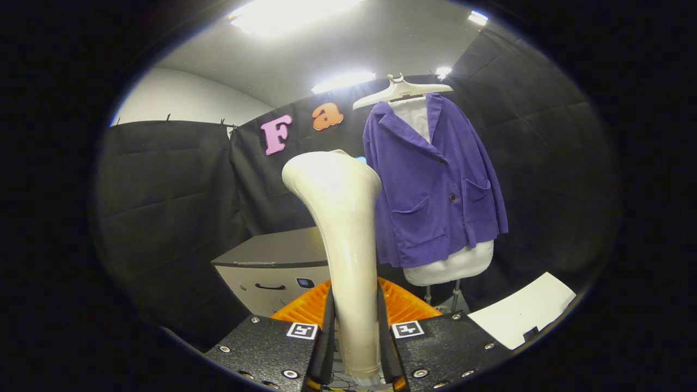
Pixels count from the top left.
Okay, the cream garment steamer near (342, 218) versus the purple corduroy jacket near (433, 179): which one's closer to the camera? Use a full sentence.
In the depth comparison of the cream garment steamer near (342, 218) and the purple corduroy jacket near (433, 179), the closer one is the cream garment steamer.

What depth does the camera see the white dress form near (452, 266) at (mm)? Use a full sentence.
Looking through the camera, the white dress form near (452, 266) is about 446 millimeters away.

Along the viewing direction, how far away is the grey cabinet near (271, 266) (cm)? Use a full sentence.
The grey cabinet near (271, 266) appears at a camera distance of 39.8 centimeters.

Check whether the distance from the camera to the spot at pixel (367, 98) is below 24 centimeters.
nope

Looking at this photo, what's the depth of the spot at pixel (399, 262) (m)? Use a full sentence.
In camera coordinates, the spot at pixel (399, 262) has a depth of 0.489 meters.

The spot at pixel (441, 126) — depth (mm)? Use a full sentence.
The depth of the spot at pixel (441, 126) is 417 millimeters.

